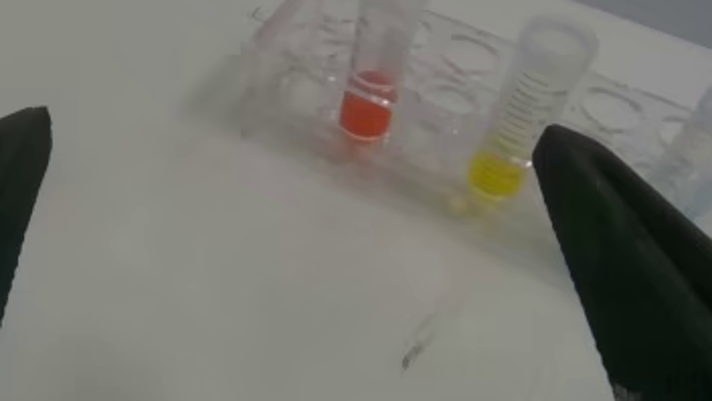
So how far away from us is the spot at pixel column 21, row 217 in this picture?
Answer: 3.9 inches
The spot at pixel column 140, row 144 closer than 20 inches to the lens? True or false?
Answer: True
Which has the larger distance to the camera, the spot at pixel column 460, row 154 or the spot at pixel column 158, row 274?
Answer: The spot at pixel column 460, row 154
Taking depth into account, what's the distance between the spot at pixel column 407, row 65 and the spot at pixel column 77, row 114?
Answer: 7.7 inches
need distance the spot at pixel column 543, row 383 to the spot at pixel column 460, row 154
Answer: 4.9 inches
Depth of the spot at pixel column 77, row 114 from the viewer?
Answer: 14.6 inches
